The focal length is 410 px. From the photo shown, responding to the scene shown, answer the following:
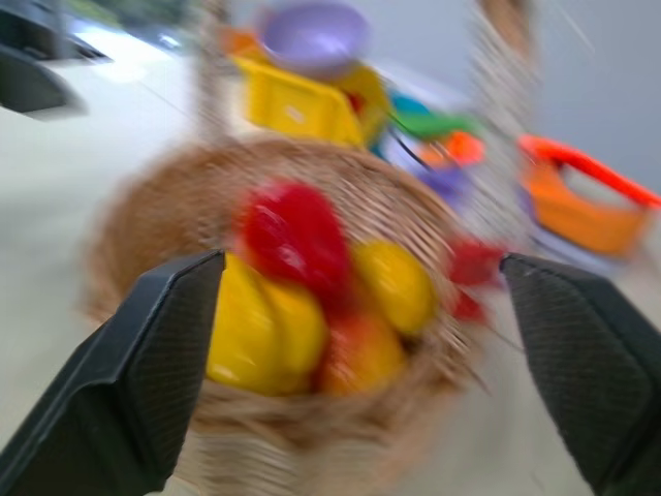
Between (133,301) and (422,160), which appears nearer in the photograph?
(133,301)

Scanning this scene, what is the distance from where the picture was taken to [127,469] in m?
0.06

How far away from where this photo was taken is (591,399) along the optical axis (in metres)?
0.07

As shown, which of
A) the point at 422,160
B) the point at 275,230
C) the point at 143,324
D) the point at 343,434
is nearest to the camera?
the point at 143,324

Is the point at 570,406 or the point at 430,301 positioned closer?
the point at 570,406

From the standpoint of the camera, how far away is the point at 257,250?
0.688 ft

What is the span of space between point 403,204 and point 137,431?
21.9 centimetres

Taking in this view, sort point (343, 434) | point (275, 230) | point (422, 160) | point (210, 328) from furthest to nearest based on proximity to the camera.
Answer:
point (422, 160), point (275, 230), point (343, 434), point (210, 328)

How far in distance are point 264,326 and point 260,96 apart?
1.233 feet

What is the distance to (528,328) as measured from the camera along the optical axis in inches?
3.52

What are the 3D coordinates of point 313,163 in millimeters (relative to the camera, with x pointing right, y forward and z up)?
(-8, 274, 57)

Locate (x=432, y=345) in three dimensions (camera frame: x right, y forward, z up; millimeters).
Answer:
(43, 164, -39)

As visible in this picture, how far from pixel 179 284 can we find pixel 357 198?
211 mm

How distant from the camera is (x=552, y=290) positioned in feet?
0.26

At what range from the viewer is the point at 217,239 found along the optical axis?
279 millimetres

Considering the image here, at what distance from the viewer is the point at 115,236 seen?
0.20m

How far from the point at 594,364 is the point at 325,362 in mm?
145

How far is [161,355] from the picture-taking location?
66 mm

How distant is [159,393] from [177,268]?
0.03m

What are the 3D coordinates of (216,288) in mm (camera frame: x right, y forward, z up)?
(-25, 96, -10)

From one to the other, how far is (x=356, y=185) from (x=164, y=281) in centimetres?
21.1

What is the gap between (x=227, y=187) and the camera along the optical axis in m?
0.27

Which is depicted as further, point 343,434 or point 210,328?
point 343,434
